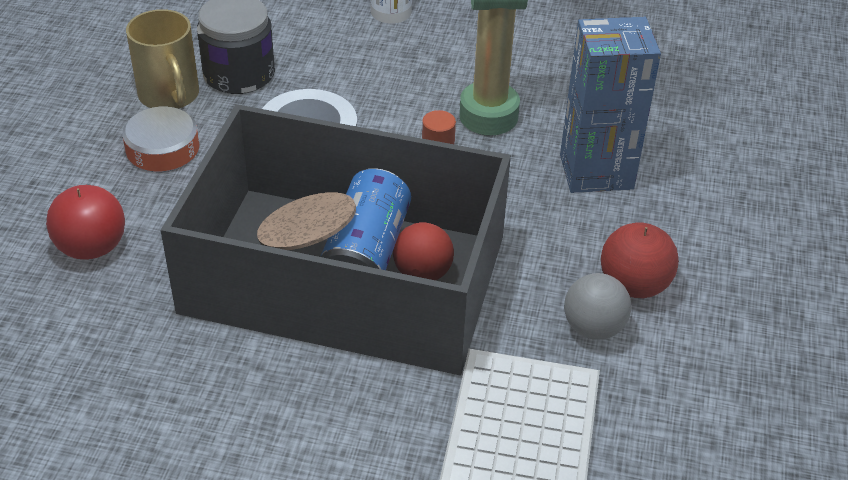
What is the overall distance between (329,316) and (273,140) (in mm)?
232

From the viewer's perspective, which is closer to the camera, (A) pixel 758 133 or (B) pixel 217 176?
(B) pixel 217 176

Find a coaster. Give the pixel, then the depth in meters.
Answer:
[307, 221], 1.204 meters

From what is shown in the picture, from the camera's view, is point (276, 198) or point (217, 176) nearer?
point (217, 176)

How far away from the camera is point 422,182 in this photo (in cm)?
128.4

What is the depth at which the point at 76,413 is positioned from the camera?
113.9 centimetres

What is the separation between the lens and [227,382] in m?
1.170

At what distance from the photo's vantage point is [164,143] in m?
1.366

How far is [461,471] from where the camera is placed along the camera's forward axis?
42.63 inches

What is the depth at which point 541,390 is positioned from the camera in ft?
3.774

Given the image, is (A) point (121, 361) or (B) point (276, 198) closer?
(A) point (121, 361)

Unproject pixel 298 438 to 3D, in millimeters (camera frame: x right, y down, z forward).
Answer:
(-117, 186, 1125)

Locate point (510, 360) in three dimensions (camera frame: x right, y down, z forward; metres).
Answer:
(0.085, 0.118, 1.176)

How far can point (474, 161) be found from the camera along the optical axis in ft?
4.084

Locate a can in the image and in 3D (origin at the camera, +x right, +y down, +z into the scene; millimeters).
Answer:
(161, 139), at (-299, -115, 1371)

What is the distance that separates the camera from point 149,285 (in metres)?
1.258

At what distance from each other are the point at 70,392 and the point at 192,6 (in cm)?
65.6

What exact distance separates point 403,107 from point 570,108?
230 millimetres

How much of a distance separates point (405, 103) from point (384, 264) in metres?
0.345
